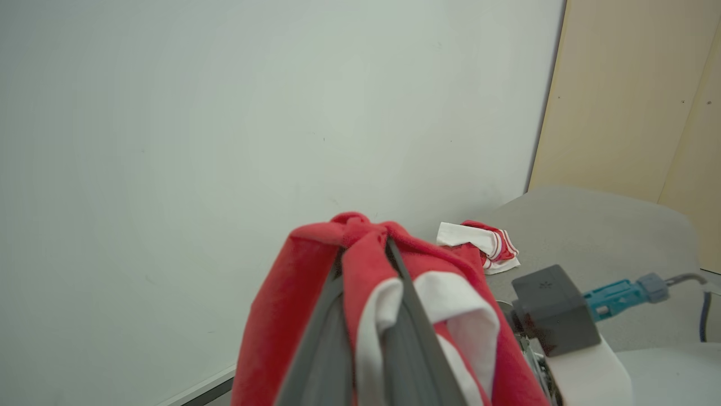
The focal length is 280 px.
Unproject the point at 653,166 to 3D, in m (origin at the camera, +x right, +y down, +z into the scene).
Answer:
(1.195, -0.201, 1.058)

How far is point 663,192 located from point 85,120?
1.782 meters

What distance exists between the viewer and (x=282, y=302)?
0.107 m

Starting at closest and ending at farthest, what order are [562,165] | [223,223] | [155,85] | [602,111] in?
[155,85] → [223,223] → [602,111] → [562,165]

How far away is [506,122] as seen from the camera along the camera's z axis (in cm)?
122.6

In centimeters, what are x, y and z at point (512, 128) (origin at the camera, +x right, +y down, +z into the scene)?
(72.2, -41.1, 128.7)

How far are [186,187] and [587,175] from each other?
156.7cm

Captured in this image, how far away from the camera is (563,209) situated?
82.7 centimetres

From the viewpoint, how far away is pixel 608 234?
2.217 feet

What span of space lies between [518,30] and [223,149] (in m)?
1.221

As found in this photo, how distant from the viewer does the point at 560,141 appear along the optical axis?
50.67 inches

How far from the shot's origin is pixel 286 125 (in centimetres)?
60.7

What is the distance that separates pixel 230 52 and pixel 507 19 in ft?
3.399

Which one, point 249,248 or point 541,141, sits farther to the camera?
point 541,141

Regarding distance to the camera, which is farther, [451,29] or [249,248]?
[451,29]

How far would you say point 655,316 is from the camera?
17.28 inches

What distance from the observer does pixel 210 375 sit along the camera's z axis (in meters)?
0.656
